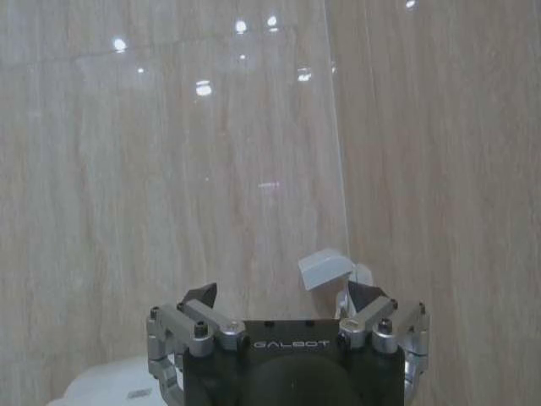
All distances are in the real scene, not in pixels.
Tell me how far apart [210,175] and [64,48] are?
1.617 feet

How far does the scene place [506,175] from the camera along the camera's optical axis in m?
0.251

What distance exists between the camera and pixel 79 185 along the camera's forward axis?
73.9 cm

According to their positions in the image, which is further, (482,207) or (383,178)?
(383,178)

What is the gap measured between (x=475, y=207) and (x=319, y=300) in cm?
47.5

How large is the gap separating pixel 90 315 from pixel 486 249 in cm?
84.5

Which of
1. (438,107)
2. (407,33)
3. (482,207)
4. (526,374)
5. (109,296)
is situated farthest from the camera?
(109,296)

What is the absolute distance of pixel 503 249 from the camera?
26.1 centimetres

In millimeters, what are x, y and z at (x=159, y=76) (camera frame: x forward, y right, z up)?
(756, -319, 276)

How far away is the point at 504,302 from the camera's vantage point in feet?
0.865

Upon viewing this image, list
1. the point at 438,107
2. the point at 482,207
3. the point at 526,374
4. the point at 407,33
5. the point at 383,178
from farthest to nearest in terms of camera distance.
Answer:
the point at 383,178 → the point at 407,33 → the point at 438,107 → the point at 482,207 → the point at 526,374

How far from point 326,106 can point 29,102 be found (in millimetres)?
820

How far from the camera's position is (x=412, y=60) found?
1.274ft

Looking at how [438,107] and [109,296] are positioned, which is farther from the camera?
[109,296]

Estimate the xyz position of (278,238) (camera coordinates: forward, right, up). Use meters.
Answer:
(0.729, 0.011, -0.059)

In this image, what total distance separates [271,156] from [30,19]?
736mm

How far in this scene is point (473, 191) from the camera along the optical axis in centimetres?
29.2

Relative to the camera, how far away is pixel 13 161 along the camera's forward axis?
2.438ft

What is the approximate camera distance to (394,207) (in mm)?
473

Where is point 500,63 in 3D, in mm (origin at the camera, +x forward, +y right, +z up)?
(252, 207, 101)

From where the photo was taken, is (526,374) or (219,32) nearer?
(526,374)

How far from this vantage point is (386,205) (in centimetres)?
50.1

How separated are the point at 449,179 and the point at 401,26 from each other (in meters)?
0.198
